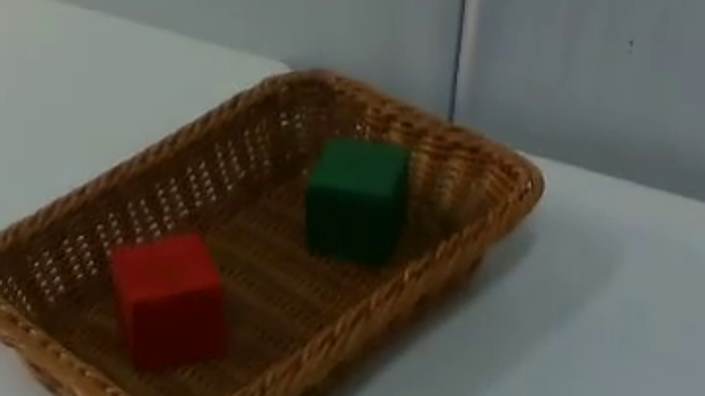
Query: Someone meant to say 'the left one' of the green cube seen at (358, 186) and the red cube seen at (170, 293), as the camera sees them, but said 'the right one' by mistake. Which did they intend, the red cube seen at (170, 293) or the green cube seen at (358, 186)?
[1] the red cube
[2] the green cube
Result: 1
Query: If the photo were rotated 90 degrees clockwise, which would be further right: the red cube seen at (170, 293) or the green cube seen at (358, 186)?
[1] the red cube
[2] the green cube
Result: 2
Query: Tracing a straight line with your finger from the red cube seen at (170, 293) toward the green cube seen at (358, 186), do you move right or left?
[1] right
[2] left
Result: 1
